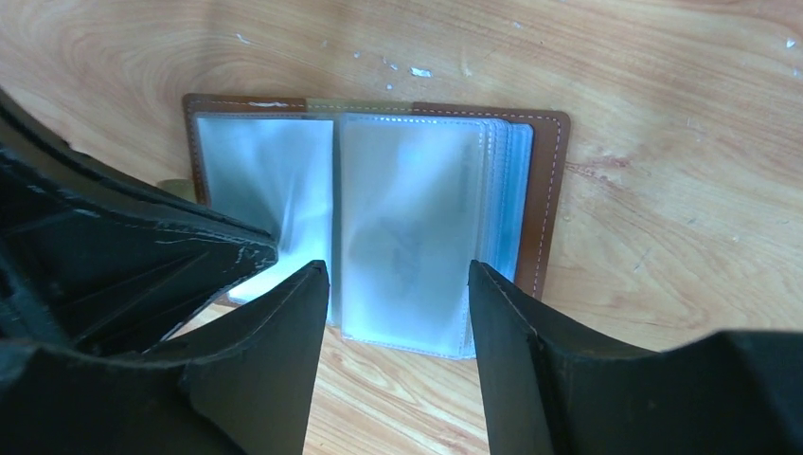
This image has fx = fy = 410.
Operator: Should the hand be moved left or right to match up with the card holder seen at (417,322)? Reply in plain English.
Robot: The card holder seen at (417,322)? right.
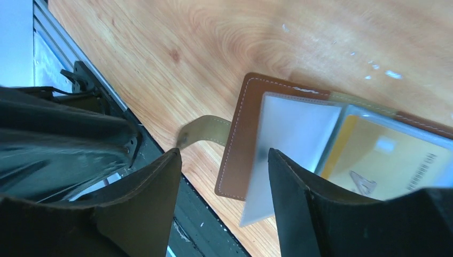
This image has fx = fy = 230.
Operator: Should the hand be moved left or right to match up with the gold card? Reply in plain English.
Robot: The gold card? right.
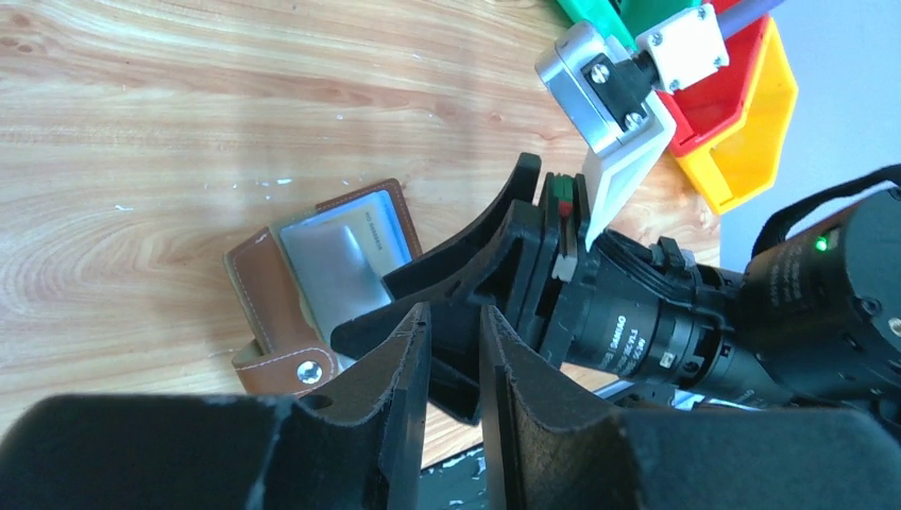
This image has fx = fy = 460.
Operator: Should the hand be moved left or right to match up with the brown leather seen at (286,345)? Reply in plain English.
Robot: The brown leather seen at (286,345)? left.
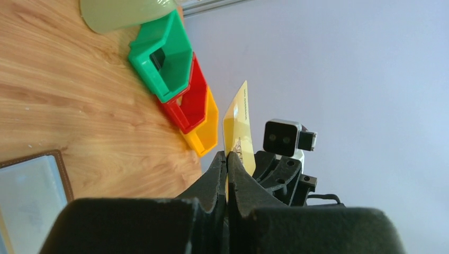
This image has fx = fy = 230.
Operator: Should the hand be moved left or right to match up with the brown leather? Reply in plain English.
Robot: The brown leather? left.
